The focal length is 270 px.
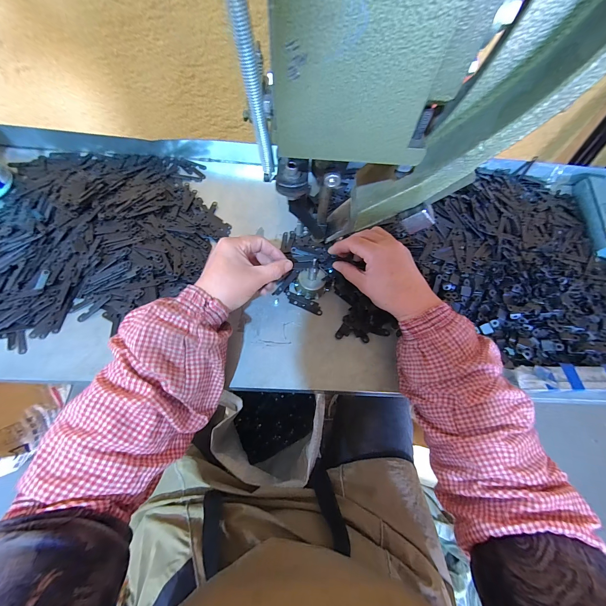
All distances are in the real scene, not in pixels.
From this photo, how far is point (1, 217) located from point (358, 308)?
559mm

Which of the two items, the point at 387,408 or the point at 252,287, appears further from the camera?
the point at 387,408

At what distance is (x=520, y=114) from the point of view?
0.147 m

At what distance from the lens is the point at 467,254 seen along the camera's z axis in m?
0.402

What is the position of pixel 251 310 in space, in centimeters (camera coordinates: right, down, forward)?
(-7.2, 1.1, 37.6)

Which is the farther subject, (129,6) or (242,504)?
(129,6)

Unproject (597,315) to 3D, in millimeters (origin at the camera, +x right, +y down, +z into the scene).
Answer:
(416, 17, 379)

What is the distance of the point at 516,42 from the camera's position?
5.51 inches

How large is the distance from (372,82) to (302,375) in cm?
29.0

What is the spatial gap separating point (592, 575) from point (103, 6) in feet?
5.009

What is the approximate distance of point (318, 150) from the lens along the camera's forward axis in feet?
0.552

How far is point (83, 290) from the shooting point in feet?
1.200

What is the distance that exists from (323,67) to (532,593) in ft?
1.232

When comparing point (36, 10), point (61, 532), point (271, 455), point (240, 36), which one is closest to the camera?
point (240, 36)

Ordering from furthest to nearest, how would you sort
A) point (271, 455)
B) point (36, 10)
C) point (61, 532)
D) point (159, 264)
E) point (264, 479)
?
point (36, 10)
point (271, 455)
point (264, 479)
point (159, 264)
point (61, 532)

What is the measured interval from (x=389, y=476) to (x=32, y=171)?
2.659ft

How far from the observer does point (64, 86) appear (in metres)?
1.065

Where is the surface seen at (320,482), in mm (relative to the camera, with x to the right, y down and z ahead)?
(30, 307, 458)

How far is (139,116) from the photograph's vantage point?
1176 mm

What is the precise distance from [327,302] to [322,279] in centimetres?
3.4

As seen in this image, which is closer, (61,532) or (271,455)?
(61,532)

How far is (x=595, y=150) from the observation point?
99.5cm

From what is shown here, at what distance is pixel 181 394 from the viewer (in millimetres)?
258
